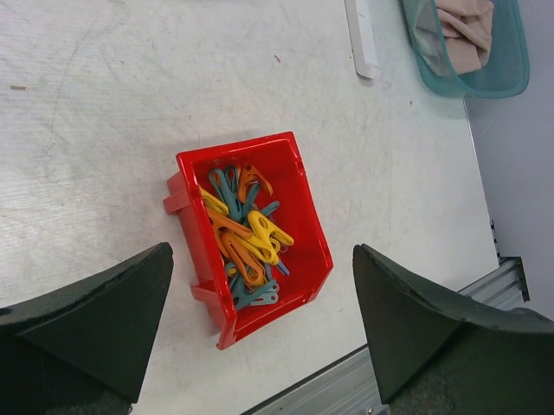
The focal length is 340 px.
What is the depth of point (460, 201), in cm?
61.7
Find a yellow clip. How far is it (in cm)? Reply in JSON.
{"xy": [264, 228], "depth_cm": 33.8}
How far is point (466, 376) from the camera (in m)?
0.06
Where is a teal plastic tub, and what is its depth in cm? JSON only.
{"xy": [503, 78], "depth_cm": 62.6}
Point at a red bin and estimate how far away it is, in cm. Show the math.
Position in the image: (273, 153)
Edge pixels: (191, 254), (316, 214)
Size in the image = √((316 − 191)² + (254 − 214)²) = 131 px
Actual size ≈ 12.8 cm
Distance from the camera = focal length × actual size / size in the image = 340 × 12.8 / 131 = 33.2 cm
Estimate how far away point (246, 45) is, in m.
0.41
